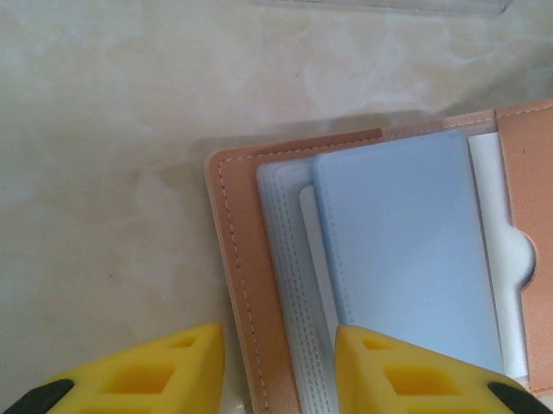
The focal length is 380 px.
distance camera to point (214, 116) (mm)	103
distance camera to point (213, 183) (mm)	98
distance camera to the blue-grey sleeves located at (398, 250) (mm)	106
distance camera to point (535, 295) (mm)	130
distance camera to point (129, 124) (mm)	95
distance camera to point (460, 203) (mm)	115
